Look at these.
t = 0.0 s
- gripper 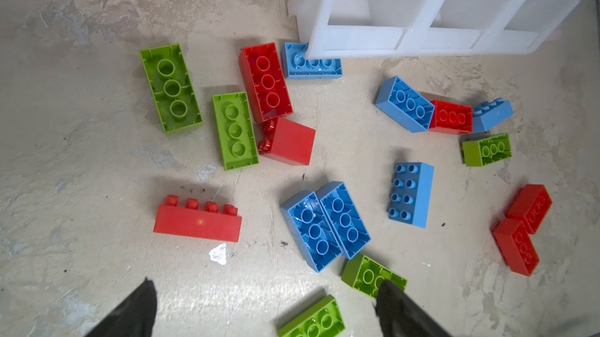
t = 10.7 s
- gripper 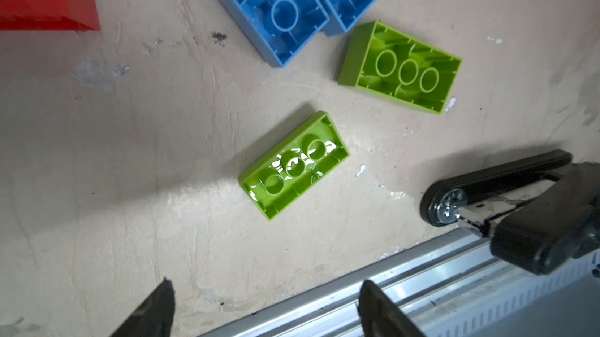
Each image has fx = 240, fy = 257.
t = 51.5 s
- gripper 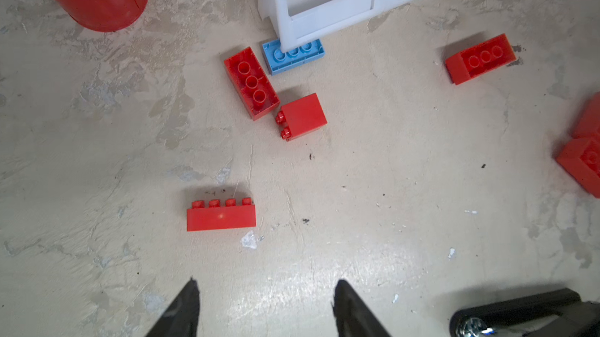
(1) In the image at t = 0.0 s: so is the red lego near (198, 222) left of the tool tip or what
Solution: yes
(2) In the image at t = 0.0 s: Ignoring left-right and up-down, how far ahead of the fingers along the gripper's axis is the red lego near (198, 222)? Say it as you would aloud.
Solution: eight centimetres
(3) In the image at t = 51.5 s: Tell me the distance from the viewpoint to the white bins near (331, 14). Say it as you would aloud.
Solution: twenty-four centimetres
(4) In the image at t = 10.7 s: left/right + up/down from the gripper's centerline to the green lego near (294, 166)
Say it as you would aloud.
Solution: right: two centimetres, up: one centimetre
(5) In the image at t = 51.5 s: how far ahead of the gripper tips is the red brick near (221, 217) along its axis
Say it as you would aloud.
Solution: twelve centimetres
